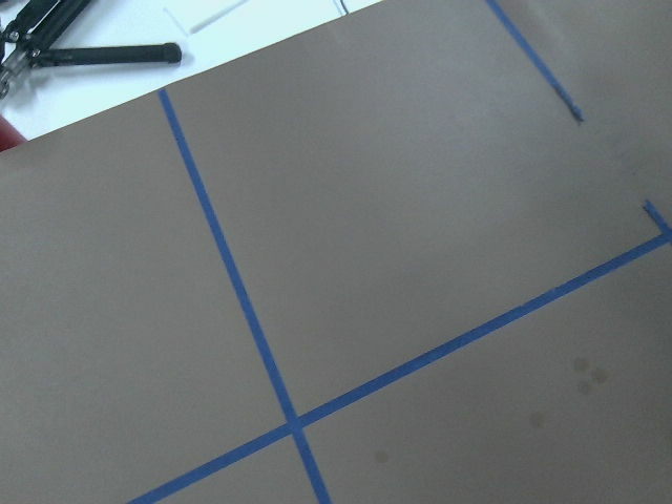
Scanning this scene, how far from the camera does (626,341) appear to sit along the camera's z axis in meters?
0.442

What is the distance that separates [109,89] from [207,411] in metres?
0.460

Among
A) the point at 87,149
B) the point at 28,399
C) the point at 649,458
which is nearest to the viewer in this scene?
the point at 649,458

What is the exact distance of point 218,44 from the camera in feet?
2.243

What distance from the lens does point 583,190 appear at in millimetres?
497

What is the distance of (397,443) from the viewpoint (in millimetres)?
419

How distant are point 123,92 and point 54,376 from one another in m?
0.386

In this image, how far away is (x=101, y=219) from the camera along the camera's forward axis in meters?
0.501

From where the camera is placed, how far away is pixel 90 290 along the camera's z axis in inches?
18.70

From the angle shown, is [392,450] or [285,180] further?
[285,180]

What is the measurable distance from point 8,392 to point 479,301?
44.1 centimetres

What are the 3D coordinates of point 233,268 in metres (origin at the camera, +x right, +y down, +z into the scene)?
(-0.101, 0.013, 0.479)

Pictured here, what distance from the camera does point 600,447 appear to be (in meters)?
0.412

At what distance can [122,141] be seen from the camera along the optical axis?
1.748ft

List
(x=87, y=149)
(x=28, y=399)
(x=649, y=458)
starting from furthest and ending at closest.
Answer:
(x=87, y=149) > (x=28, y=399) > (x=649, y=458)

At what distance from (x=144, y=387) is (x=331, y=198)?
25.2 cm

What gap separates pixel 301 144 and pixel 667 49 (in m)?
0.433

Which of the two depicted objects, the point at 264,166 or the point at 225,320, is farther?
the point at 264,166

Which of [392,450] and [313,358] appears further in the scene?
[313,358]

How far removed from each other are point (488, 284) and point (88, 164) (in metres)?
0.434

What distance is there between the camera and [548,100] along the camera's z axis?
0.536 metres

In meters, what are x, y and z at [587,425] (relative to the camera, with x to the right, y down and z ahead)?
(0.216, 0.147, 0.419)

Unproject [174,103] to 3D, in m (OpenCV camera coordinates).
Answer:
(-0.181, -0.170, 0.548)
